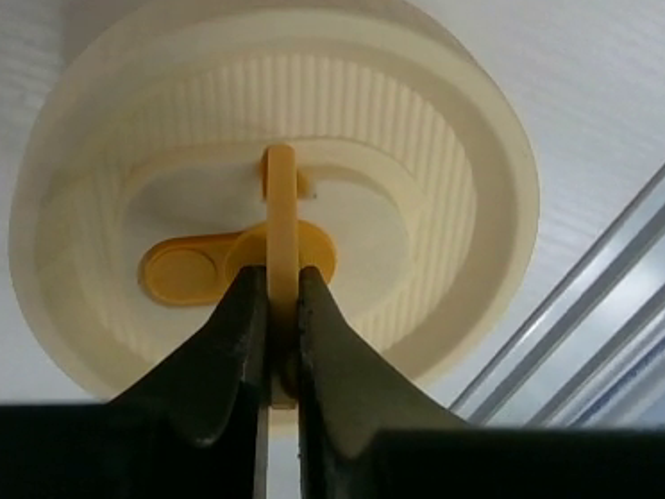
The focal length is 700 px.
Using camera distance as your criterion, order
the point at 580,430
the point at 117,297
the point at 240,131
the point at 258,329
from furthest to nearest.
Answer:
the point at 117,297
the point at 240,131
the point at 258,329
the point at 580,430

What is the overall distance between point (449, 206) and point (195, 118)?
0.06 metres

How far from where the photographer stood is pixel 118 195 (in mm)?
138

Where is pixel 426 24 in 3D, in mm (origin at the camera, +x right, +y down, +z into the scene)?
(18, -43, 132)

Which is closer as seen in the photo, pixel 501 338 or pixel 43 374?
pixel 43 374

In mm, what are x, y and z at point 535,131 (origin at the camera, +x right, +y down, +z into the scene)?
(64, -38, 224)

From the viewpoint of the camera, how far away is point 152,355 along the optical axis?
0.17m

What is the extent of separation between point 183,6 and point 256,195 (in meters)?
0.04

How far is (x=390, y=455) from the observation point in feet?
0.11

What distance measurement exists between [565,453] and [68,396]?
0.836ft

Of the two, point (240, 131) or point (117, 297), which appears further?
point (117, 297)

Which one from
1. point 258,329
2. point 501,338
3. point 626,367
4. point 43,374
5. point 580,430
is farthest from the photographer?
point 626,367

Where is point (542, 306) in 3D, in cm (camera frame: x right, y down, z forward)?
(8.1, 2.2, 28.1)

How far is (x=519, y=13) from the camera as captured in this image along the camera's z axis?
19.5 cm

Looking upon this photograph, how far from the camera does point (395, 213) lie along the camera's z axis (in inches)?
5.76

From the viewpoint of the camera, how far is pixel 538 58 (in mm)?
206

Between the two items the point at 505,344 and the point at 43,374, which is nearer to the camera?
the point at 43,374

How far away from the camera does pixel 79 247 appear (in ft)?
0.47

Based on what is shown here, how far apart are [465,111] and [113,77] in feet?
0.22

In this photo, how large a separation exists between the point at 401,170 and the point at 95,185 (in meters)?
0.06

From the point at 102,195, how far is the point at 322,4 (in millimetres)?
58

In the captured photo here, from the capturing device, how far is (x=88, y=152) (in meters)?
0.13

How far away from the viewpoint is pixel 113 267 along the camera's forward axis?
14.9 centimetres
